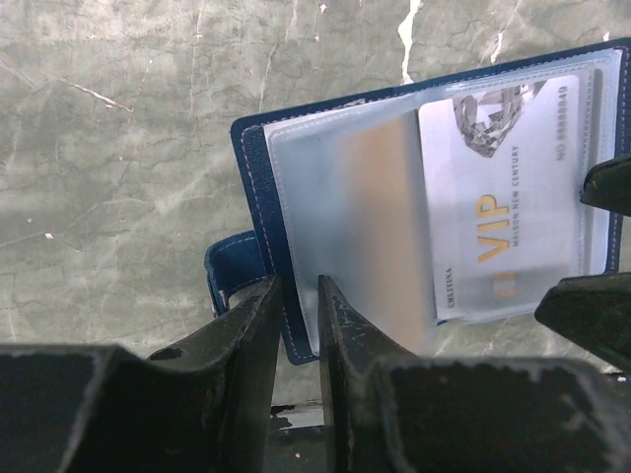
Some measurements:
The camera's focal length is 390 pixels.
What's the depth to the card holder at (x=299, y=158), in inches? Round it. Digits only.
5

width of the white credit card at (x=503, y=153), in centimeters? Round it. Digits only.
6

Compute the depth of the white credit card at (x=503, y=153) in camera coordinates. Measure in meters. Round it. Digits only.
0.14

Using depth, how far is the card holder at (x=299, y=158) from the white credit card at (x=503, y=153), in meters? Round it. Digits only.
0.07

